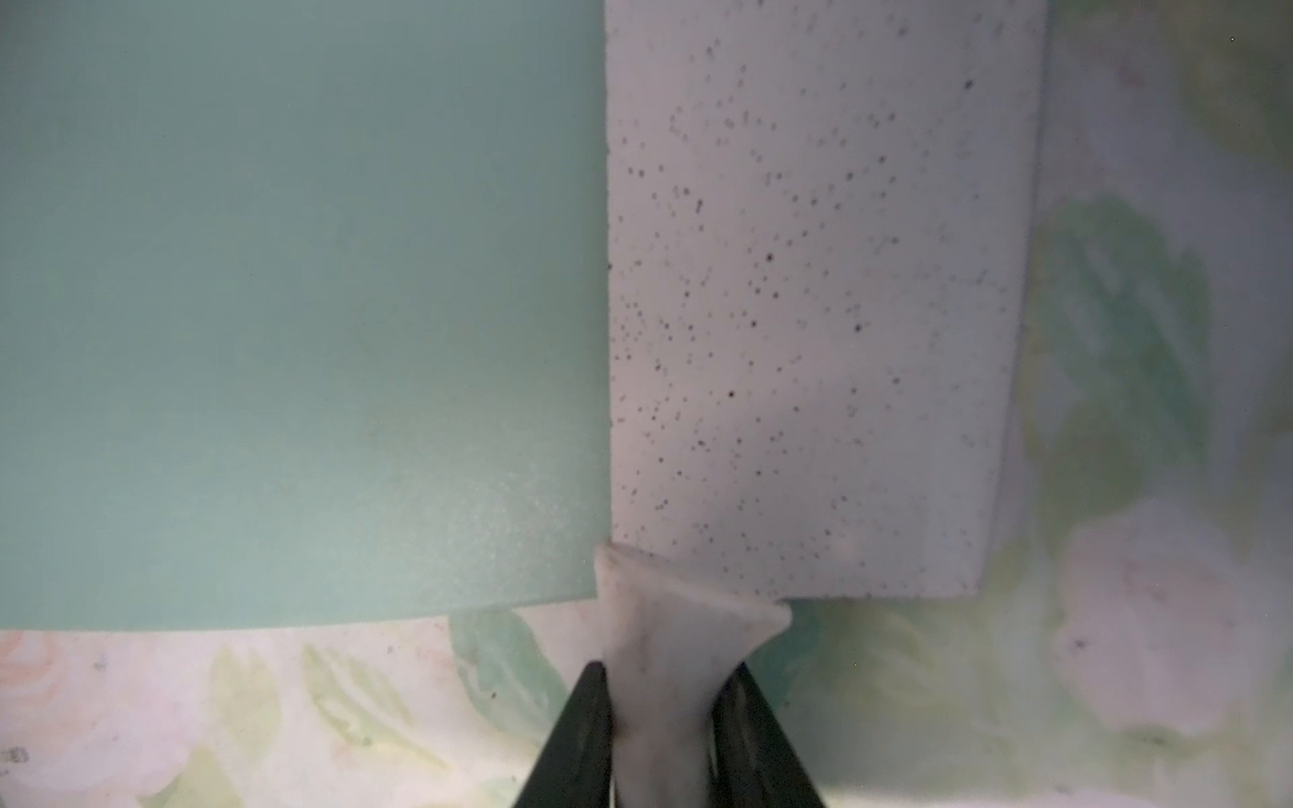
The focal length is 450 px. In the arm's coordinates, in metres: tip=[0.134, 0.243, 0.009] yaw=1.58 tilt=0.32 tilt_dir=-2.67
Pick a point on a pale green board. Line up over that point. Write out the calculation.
Pale green board: pixel (307, 422)
Where the gripper would land: (653, 673)
Offset right in the picture ≈ -0.073 m
Offset up in the picture ≈ 0.049 m
Picture right, in the arm's axes = (cos(yaw), sin(yaw)) = (cos(1.58), sin(1.58)) = (-0.009, 1.000)
Picture up, in the arm's axes = (-sin(yaw), cos(yaw)) = (-1.000, -0.009)
Move = offset right · picture right + offset up · picture up = -0.073 · (-0.009, 1.000) + 0.049 · (-1.000, -0.009) = (-0.048, -0.073) m
Goal = tip + move = (0.134, 0.243) + (-0.048, -0.073) = (0.086, 0.170) m
Distance to move = √((-0.048)² + (-0.073)²) = 0.087 m
Lined up to begin with (within 0.02 m)? 0.087 ≥ 0.02, so no
